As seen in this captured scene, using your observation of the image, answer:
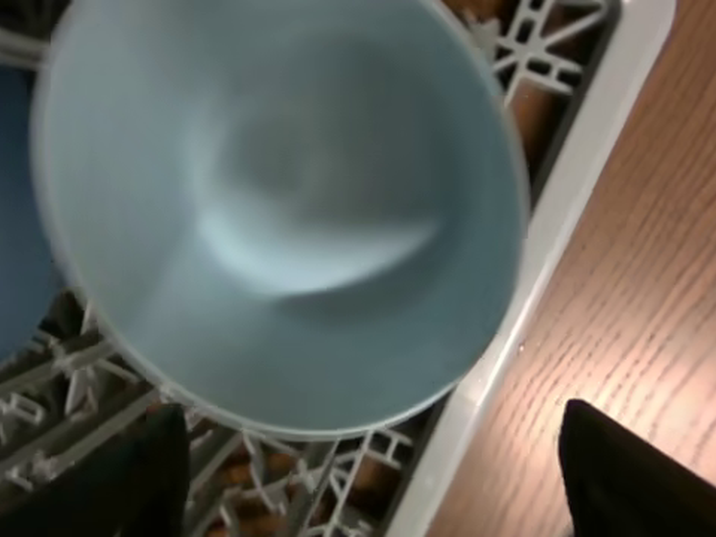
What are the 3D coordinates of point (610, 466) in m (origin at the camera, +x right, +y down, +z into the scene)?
(0.040, 0.031, 0.074)

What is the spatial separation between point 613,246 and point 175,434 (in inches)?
8.15

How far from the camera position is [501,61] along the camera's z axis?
20.3 cm

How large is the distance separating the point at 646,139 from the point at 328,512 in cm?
25.2

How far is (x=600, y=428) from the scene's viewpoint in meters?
0.081

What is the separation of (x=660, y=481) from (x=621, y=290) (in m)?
0.182

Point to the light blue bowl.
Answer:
[282,211]

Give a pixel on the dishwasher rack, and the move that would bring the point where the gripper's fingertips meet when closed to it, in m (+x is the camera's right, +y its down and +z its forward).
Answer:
(566,205), offset (0.082, -0.061, 0.102)

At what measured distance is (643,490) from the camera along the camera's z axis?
6.6 cm

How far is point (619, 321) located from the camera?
22.9 cm

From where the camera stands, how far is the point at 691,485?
0.065 meters

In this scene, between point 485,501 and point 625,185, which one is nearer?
point 625,185

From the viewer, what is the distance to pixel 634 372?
0.762 feet

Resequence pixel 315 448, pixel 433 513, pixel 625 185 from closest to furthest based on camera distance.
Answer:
pixel 625 185
pixel 433 513
pixel 315 448

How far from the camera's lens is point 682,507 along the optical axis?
0.060 meters

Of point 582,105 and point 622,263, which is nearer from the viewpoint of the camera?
point 582,105

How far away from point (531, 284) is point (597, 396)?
8.2 centimetres

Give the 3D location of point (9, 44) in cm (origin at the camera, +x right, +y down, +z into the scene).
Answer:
(-12.3, -8.0, 17.5)

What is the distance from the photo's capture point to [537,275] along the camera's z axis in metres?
0.204
